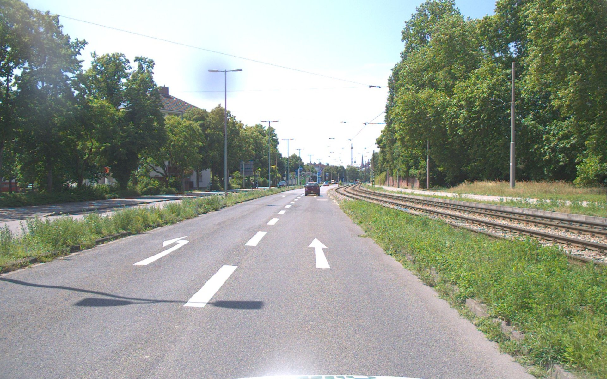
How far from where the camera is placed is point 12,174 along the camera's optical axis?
1260 inches

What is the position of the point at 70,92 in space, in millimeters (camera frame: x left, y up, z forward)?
(16678, 6248, 35711)

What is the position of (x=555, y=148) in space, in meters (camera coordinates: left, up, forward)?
(-23.12, 3.42, 47.82)

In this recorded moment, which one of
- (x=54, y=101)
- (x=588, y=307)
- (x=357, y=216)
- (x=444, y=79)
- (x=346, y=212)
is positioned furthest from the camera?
(x=444, y=79)

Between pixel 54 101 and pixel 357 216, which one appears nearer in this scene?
pixel 357 216

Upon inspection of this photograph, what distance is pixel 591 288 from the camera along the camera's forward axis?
17.7ft

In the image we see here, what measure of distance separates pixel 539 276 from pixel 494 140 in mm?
48105

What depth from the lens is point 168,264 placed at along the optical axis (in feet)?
31.4

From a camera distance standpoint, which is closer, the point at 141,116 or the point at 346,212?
the point at 346,212

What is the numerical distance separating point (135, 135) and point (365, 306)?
45.3m

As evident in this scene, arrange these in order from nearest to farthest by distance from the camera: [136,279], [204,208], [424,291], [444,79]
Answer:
[424,291] → [136,279] → [204,208] → [444,79]

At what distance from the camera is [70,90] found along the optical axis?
117 feet

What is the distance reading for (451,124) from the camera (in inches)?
2142

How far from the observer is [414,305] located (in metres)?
6.56

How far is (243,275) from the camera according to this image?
840 cm

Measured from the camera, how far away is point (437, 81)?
60.7m

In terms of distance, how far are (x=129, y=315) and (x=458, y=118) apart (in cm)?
5128

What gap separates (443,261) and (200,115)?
7516 centimetres

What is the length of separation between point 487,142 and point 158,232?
43.3 m

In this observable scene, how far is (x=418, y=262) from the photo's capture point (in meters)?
9.38

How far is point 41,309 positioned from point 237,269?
3.50 metres

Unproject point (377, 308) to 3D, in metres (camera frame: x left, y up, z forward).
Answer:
(-0.87, -1.47, 6.43)

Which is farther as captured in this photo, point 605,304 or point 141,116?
point 141,116
